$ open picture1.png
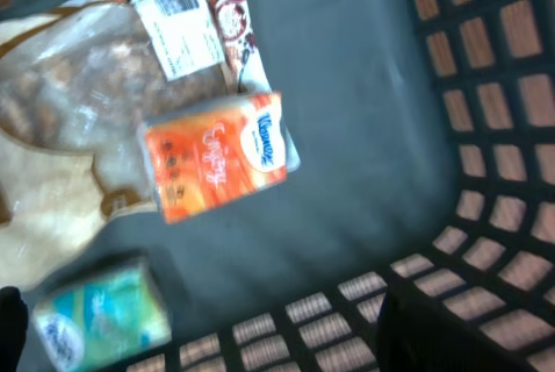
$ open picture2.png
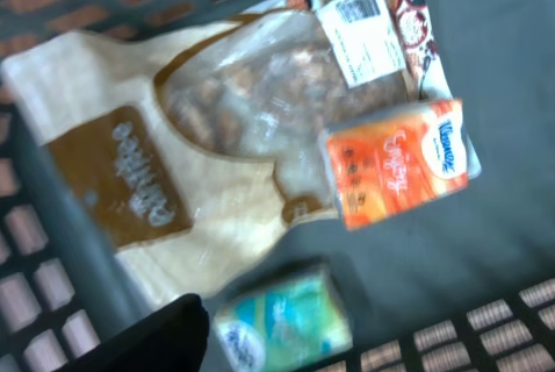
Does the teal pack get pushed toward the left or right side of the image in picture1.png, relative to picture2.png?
left

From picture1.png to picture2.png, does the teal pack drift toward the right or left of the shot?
right

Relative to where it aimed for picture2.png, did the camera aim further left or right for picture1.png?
right

